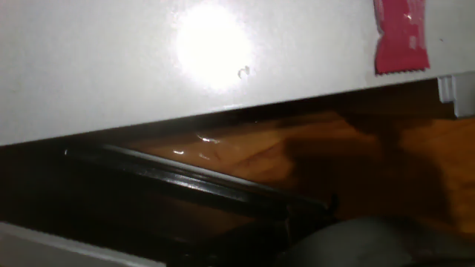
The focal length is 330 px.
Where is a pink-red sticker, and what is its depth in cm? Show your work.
Position in the image: (401, 36)
Opposite edges: (380, 37), (424, 36)
Size in pixels = √((424 - 380)² + (37 - 36)²) = 44 px
Real size ≈ 2.1 cm
Depth = focal length · real size / size in pixels = 330 · 2.1 / 44 = 15.8 cm
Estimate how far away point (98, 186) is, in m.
0.425
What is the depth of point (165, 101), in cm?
17.9
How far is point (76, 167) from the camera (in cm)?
41.5
